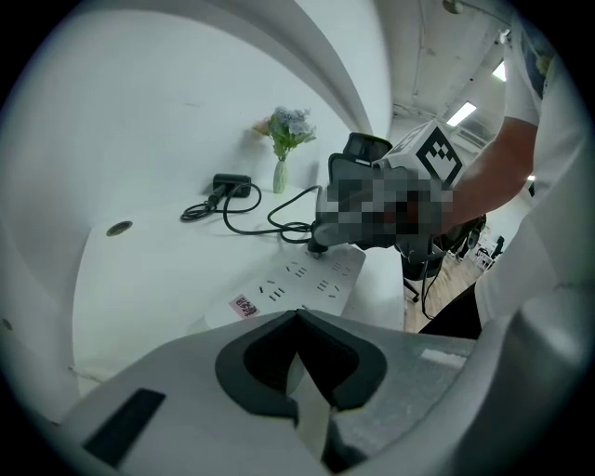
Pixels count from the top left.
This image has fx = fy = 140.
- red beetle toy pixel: Not found
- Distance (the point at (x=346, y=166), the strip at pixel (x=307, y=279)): 101.1 cm
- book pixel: Not visible
